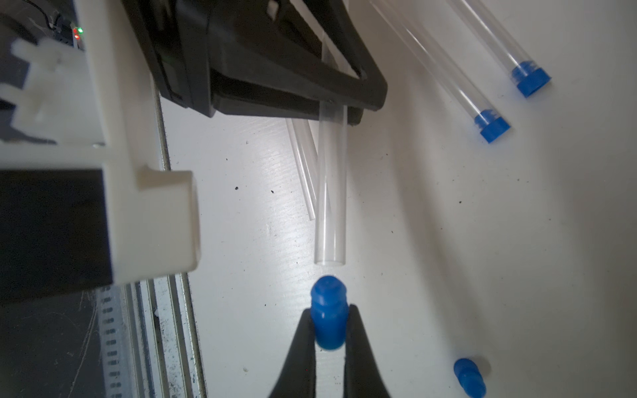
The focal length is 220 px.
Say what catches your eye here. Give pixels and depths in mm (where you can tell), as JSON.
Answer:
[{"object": "loose stopper", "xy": [469, 376], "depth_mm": 148}, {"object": "held tube", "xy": [331, 193]}, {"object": "blue stopper", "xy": [327, 314], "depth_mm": 83}]

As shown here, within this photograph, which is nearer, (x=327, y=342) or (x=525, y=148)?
(x=327, y=342)

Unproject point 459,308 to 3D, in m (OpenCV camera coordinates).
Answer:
(0.101, 0.080, 0.168)

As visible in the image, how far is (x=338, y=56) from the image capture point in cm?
11.7

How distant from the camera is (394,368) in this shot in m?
0.177

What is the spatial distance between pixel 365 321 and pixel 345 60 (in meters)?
0.178

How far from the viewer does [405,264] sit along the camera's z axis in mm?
179

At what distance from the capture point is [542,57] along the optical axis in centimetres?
16.3

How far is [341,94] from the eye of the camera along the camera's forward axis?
103 millimetres

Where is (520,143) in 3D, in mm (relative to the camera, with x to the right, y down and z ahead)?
(144, -35, 164)

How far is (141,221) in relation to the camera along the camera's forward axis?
0.065 m

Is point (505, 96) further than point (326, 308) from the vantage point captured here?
Yes

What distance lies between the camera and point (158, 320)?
23.9 cm

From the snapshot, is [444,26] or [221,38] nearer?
[221,38]

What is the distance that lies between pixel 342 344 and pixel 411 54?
7.93 inches

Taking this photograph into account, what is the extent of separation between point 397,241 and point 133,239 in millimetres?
165

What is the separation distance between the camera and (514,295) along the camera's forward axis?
16.0 centimetres

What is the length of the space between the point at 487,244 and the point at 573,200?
61mm
